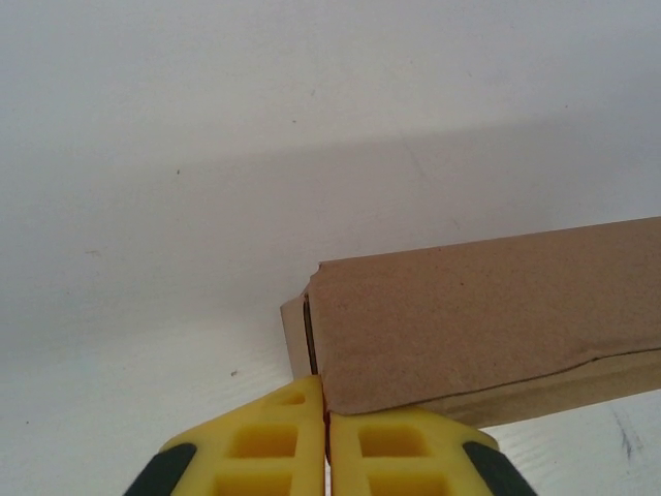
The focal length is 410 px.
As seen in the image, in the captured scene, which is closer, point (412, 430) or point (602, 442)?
point (412, 430)

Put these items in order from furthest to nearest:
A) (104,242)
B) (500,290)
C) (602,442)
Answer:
(602,442) → (104,242) → (500,290)

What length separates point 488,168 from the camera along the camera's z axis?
21.7 centimetres

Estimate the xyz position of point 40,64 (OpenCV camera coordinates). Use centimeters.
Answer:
(-13.6, -8.7, 19.1)

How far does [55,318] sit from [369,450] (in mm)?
166

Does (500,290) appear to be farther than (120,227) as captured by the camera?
No

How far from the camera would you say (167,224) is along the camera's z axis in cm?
18.9

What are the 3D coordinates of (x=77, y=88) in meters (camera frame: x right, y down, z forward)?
(-0.119, -0.076, 0.192)

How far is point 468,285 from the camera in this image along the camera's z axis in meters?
0.098

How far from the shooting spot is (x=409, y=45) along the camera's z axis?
0.220 m

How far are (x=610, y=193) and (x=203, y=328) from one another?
0.231 m

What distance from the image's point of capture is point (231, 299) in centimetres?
18.9

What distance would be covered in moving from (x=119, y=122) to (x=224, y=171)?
0.180ft

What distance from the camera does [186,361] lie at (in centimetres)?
18.3

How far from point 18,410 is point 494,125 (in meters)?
0.267

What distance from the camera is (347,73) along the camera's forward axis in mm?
212

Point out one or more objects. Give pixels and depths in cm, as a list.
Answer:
- paper box (486, 321): 9.2 cm

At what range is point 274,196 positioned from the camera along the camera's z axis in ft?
0.651
